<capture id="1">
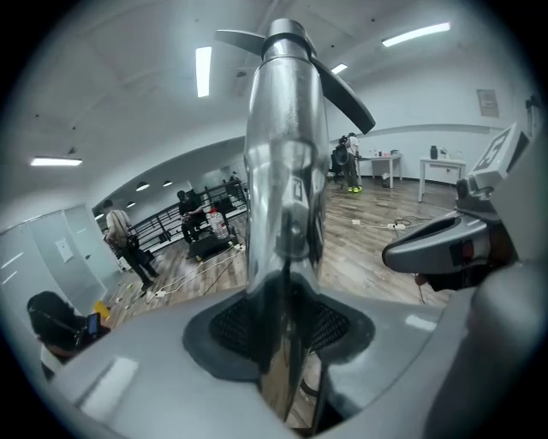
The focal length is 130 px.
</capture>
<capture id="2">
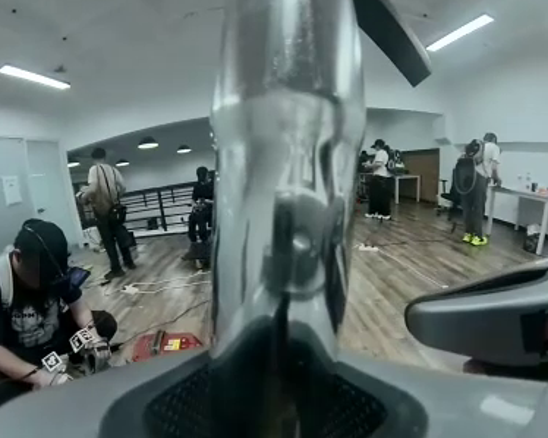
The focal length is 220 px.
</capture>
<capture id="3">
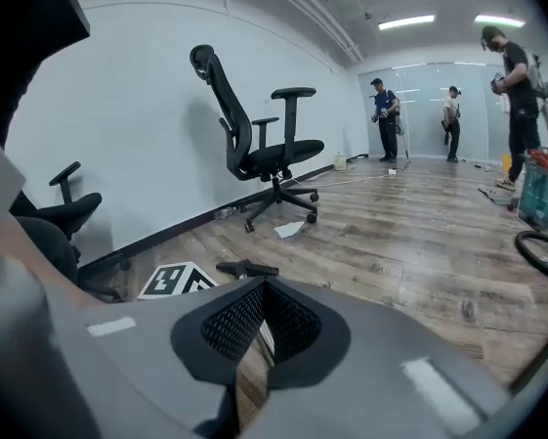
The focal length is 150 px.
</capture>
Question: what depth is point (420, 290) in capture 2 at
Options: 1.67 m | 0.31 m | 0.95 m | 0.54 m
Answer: 1.67 m

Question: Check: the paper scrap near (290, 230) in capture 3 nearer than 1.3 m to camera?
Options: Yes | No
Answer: Yes

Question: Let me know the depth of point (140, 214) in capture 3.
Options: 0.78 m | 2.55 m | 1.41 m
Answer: 0.78 m

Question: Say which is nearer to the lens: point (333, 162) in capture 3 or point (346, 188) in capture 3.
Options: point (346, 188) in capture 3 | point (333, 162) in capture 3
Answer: point (346, 188) in capture 3

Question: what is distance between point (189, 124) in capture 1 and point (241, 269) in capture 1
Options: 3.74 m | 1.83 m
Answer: 3.74 m

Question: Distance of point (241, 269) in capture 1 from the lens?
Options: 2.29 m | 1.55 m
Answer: 1.55 m

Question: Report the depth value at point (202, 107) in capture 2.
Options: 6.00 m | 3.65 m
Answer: 3.65 m

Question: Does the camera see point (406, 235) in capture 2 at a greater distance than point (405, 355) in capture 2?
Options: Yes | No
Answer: Yes

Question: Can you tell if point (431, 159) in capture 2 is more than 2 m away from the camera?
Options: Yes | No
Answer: Yes

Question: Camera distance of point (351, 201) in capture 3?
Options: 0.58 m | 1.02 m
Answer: 1.02 m

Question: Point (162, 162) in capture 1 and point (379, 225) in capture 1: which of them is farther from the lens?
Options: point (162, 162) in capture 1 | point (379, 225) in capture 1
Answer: point (162, 162) in capture 1

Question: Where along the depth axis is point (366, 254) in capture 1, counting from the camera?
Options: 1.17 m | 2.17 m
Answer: 1.17 m

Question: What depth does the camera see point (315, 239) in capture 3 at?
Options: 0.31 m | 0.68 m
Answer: 0.68 m

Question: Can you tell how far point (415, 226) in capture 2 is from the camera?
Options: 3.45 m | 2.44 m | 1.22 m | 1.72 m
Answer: 3.45 m

